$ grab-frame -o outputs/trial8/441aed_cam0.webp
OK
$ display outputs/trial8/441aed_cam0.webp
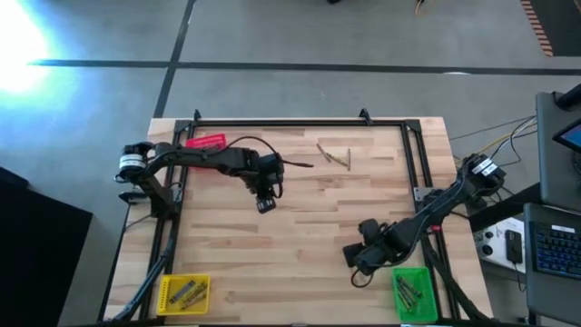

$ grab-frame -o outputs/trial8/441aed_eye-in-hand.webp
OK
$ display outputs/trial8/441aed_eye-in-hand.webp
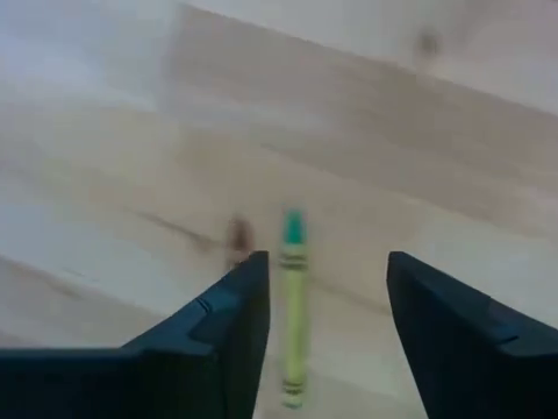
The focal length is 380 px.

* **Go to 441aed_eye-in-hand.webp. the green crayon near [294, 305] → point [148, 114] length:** 10 centimeters
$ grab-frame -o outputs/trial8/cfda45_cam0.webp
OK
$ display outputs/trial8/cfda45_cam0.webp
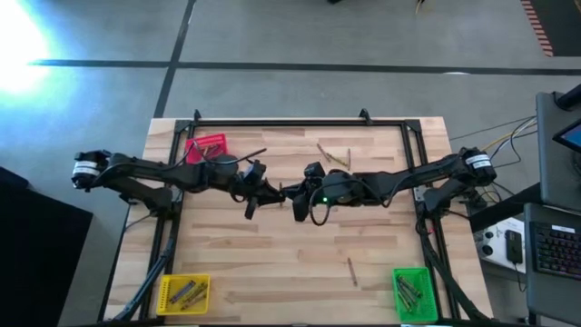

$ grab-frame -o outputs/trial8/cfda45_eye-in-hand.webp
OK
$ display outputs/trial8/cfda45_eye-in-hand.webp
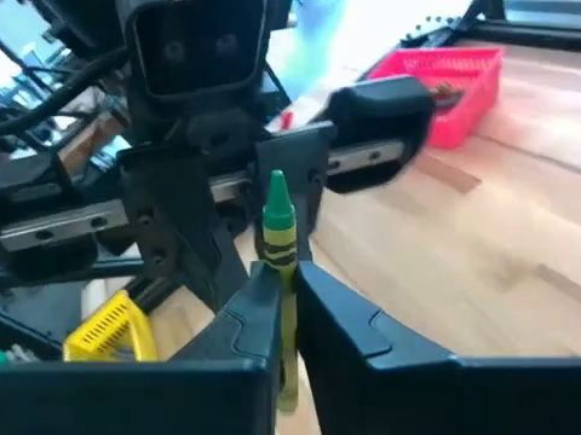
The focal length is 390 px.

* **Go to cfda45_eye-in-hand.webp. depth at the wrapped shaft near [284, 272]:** 10 centimeters
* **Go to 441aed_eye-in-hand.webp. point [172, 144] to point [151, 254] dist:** 5 centimeters
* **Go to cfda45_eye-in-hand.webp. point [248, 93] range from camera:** 15 centimeters
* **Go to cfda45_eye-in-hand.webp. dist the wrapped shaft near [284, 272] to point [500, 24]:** 57 centimeters
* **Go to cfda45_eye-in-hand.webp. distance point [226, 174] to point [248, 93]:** 3 centimeters
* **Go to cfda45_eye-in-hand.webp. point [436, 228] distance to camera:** 40 centimeters
